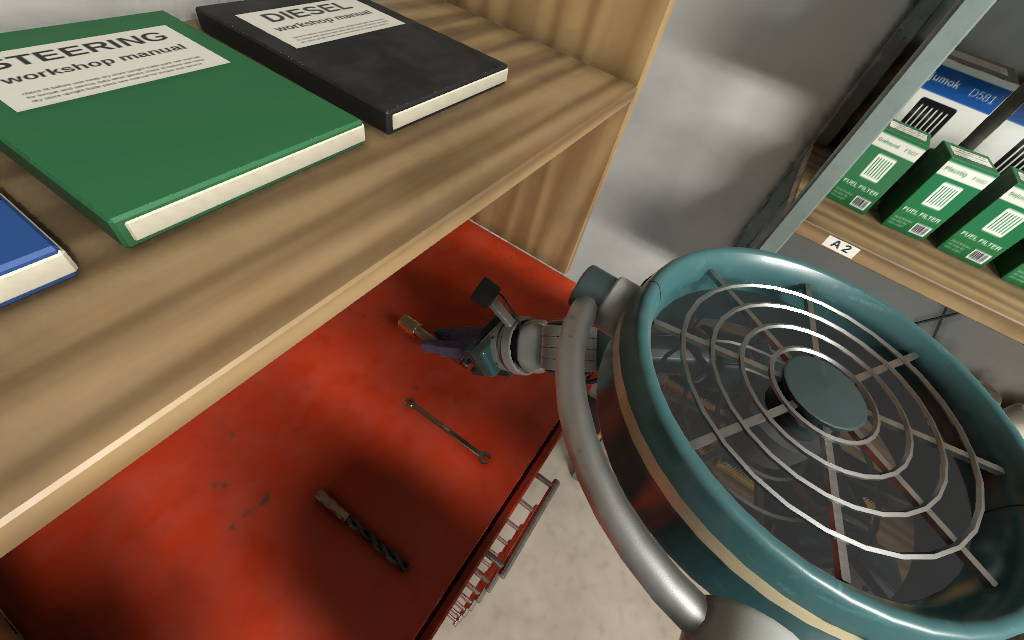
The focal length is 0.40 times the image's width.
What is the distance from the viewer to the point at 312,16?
1.532 ft

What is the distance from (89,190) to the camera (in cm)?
25.1

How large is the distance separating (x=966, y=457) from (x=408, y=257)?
0.359 m

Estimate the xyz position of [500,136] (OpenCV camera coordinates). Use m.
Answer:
(-0.011, -0.181, 0.422)

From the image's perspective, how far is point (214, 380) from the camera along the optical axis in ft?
0.716

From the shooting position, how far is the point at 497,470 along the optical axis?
580 millimetres

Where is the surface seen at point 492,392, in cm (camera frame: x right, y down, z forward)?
(-3.0, 11.1, 65.4)

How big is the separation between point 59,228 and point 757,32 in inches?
45.29

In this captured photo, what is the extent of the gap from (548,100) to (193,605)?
25.91 inches

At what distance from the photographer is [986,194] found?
2.269ft

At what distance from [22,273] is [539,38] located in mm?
614

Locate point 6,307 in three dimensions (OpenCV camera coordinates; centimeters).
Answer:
(-26.0, -0.6, 22.0)

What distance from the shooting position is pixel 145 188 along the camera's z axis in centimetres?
26.0

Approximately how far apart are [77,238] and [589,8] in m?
0.584

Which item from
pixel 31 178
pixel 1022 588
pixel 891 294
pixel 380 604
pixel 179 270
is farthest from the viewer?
pixel 891 294

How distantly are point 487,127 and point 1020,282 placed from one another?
903 millimetres

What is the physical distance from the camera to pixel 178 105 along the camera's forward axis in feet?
1.050

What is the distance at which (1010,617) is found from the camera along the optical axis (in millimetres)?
176

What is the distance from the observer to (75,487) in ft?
0.604

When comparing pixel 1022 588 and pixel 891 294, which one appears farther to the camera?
pixel 891 294

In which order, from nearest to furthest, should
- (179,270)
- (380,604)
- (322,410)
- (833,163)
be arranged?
(179,270) < (380,604) < (322,410) < (833,163)

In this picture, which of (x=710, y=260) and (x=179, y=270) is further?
(x=710, y=260)

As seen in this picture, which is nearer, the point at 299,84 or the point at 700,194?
the point at 299,84
